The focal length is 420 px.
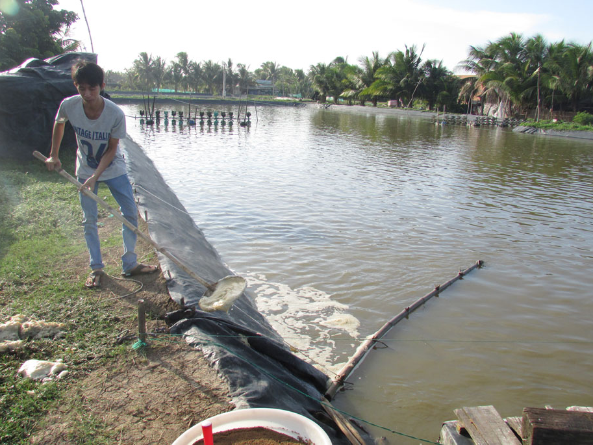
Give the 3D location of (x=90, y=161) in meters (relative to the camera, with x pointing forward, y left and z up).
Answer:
(3.95, 1.97, 0.58)

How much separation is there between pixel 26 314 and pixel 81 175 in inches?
53.3

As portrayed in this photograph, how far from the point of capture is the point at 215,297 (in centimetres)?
341

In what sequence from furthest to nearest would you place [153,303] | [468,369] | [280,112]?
[280,112]
[468,369]
[153,303]

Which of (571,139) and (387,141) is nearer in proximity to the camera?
(387,141)

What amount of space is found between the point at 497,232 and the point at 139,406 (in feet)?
27.2

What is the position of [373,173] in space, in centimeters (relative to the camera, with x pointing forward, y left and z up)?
(1466, -268, 173)

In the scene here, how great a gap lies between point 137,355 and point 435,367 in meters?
3.06

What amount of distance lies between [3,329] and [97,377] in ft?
2.91

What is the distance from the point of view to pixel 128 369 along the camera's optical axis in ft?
9.42

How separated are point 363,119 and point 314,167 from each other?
97.6ft

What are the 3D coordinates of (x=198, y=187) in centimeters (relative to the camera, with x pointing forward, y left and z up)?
(1165, 276, 99)

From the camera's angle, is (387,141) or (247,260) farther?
(387,141)

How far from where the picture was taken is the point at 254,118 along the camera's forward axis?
39927 mm

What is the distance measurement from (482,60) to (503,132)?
14.1 metres

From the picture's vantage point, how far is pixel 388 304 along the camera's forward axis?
5.77 m

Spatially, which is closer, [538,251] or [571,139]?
[538,251]

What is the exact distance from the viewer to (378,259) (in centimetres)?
723

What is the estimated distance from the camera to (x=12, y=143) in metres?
9.09

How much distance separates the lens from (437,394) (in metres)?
4.05

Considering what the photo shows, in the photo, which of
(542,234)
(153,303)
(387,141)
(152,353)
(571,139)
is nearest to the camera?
(152,353)

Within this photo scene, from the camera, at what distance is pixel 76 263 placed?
4.48m

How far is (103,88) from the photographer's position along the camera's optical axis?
408 cm
